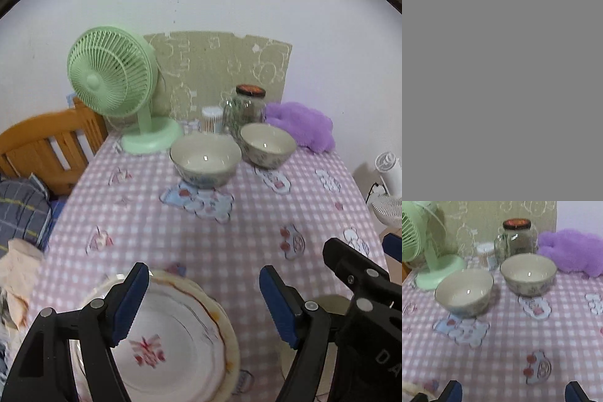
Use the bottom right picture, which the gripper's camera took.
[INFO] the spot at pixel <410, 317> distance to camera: 42.0 cm
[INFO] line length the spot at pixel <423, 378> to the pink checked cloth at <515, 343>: 19.4 cm
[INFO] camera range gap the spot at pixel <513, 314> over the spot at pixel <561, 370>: 10.7 cm
